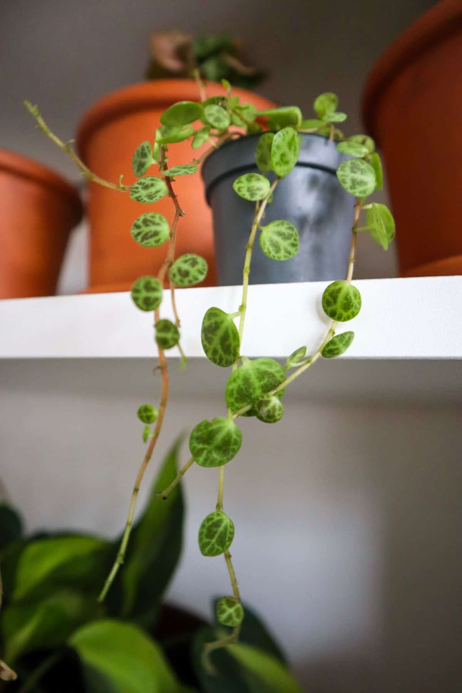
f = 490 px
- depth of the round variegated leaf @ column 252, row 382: 5.7 inches.
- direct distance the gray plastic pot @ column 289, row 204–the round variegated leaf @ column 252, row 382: 2.9 inches.
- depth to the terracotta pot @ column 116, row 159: 9.4 inches.
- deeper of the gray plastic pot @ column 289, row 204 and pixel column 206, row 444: The gray plastic pot @ column 289, row 204.
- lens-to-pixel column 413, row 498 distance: 12.3 inches.
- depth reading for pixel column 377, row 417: 12.6 inches.
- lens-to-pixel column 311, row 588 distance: 13.0 inches.
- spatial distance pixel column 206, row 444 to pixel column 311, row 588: 9.4 inches.
